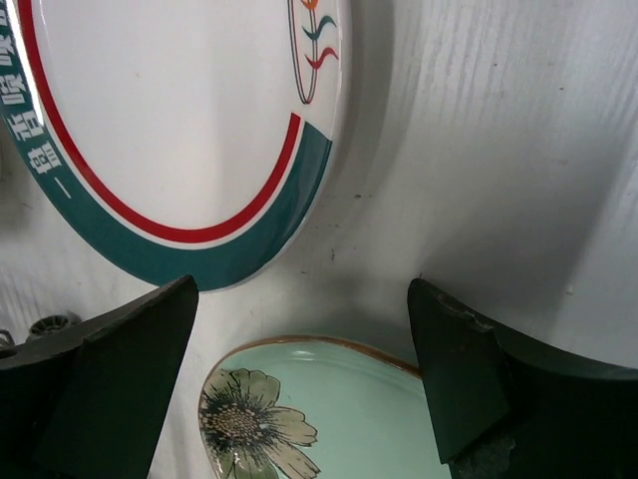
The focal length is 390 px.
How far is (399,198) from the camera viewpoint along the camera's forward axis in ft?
0.454

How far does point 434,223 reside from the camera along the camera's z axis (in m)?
0.136

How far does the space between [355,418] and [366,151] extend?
0.398 feet

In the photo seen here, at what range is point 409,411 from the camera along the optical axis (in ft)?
0.538

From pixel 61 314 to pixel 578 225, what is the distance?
1.157 ft

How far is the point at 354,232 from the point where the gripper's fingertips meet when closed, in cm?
3.0

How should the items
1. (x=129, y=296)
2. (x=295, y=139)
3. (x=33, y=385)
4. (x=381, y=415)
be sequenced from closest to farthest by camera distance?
(x=33, y=385)
(x=295, y=139)
(x=381, y=415)
(x=129, y=296)

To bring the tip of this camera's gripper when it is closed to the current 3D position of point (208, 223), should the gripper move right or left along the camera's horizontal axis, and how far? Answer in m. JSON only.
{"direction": "left", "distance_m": 0.044}

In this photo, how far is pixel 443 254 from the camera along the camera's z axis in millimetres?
139

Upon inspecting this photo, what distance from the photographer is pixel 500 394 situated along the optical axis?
0.079 metres

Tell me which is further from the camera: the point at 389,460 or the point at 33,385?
the point at 389,460

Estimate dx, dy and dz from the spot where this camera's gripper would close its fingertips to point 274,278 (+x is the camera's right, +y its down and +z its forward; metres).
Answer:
(-0.015, -0.001, 0.033)

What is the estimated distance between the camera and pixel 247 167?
158 millimetres

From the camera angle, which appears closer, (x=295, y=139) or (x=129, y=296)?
(x=295, y=139)

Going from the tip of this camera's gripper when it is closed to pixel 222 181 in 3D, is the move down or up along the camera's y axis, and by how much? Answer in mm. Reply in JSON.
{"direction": "up", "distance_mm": 44}

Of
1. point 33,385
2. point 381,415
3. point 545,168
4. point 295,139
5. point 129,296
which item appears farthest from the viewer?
point 129,296

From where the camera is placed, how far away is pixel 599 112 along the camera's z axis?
0.103 meters

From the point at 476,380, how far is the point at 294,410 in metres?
0.129

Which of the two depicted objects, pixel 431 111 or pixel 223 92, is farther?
pixel 223 92

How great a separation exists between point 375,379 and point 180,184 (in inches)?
4.82

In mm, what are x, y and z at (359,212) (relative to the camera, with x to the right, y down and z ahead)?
(15, -13, 148)

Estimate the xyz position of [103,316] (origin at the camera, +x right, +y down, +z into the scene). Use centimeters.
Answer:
(-5.6, 1.8, 10.0)

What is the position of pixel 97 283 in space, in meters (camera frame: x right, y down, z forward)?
(-0.153, 0.026, 0.266)

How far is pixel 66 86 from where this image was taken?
19.4 cm

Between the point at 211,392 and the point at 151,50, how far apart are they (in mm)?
165

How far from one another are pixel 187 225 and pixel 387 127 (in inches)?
4.12

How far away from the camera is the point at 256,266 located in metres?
0.150
